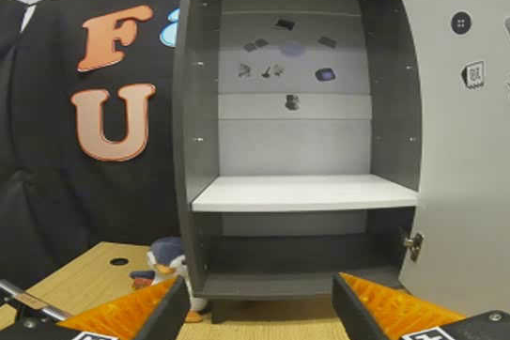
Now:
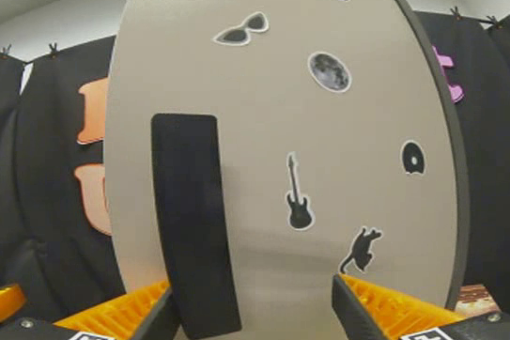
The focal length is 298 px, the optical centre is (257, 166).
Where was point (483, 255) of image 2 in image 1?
hidden
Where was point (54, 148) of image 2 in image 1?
[52, 78]
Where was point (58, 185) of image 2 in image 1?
[53, 114]
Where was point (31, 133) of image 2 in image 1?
[29, 64]
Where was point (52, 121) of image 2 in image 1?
[51, 54]
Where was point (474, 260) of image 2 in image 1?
hidden
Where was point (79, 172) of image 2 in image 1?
[76, 98]
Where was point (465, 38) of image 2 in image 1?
hidden
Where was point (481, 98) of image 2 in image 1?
hidden
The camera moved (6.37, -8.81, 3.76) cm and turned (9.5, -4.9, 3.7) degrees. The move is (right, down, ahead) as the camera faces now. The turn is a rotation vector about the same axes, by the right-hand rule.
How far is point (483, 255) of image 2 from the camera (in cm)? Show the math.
In image 1: hidden, so can't triangulate
Depth: about 70.5 cm
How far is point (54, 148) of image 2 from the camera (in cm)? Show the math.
In image 1: (52, 78)
Lens distortion: too large to triangulate
Depth: about 87.2 cm
